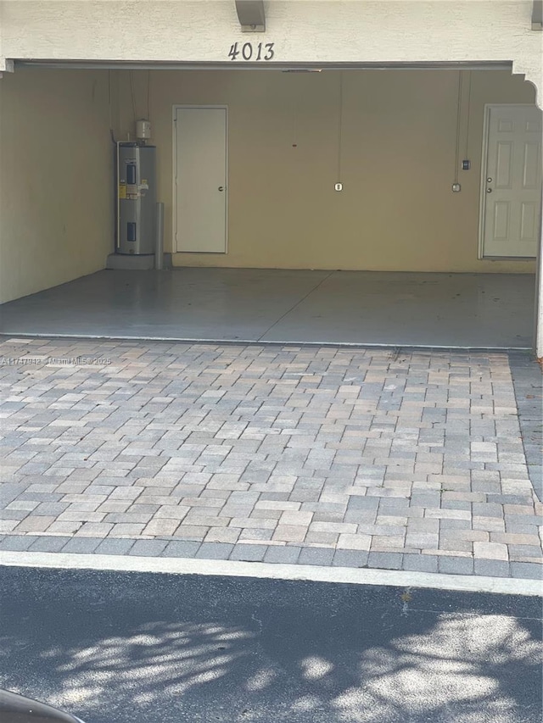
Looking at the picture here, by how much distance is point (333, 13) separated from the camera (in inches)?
341

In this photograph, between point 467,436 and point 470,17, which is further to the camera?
point 470,17

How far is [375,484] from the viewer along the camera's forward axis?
5730mm

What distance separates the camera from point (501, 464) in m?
6.11

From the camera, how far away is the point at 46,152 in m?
13.0

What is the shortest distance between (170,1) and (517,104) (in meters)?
7.71

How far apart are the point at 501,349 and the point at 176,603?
600 centimetres

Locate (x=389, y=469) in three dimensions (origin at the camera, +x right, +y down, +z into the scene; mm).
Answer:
(706, 652, 5992)

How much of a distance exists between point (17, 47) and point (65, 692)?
7.08 meters

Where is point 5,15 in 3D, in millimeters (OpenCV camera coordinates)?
(-2416, -3145, 9062)

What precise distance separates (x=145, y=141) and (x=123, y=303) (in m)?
4.73

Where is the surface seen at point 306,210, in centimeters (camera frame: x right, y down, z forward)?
(56, -239, 1579)

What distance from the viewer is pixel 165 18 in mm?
8859

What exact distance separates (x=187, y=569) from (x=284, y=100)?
39.8ft

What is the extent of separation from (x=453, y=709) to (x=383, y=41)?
21.5 ft

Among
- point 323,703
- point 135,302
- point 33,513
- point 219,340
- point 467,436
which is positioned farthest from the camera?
point 135,302

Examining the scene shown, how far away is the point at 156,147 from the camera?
16062 millimetres

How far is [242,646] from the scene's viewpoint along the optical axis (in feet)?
12.7

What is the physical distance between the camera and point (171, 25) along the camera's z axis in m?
8.87

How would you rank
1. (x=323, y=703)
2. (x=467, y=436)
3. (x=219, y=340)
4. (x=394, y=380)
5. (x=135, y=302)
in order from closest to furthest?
(x=323, y=703), (x=467, y=436), (x=394, y=380), (x=219, y=340), (x=135, y=302)

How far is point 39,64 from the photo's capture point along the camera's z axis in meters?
9.38

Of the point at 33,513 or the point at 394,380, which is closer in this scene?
the point at 33,513

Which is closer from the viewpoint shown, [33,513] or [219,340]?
[33,513]
